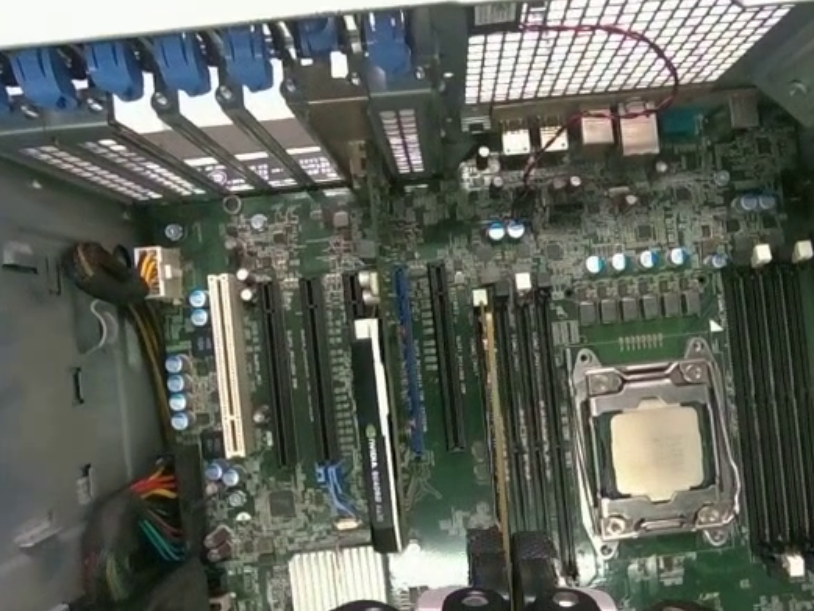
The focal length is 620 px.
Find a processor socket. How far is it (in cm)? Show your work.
Location: (655, 446)
Endpoints: (646, 363), (665, 531)
Size in pixels = √((665 - 646)² + (531 - 363)²) = 169 px
True size ≈ 8.1 cm
Distance from the camera = focal length × true size / size in pixels = 620 × 8.1 / 169 = 29.7 cm
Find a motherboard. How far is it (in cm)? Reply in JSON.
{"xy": [286, 249], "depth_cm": 30.0}
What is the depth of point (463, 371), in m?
0.301
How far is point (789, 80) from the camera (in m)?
0.241
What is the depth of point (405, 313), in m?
0.292
